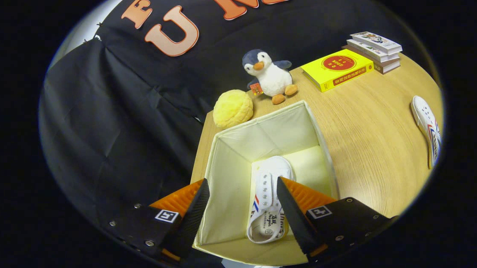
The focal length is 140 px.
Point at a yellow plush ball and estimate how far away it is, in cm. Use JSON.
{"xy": [232, 108], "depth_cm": 46.9}
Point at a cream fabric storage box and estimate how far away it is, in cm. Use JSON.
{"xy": [227, 152], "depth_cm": 28.3}
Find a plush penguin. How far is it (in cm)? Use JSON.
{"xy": [270, 76], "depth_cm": 44.6}
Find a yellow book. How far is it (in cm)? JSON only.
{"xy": [339, 68], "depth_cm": 37.1}
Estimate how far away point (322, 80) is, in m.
0.39
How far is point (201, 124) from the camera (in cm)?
108.4
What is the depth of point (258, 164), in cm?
34.2
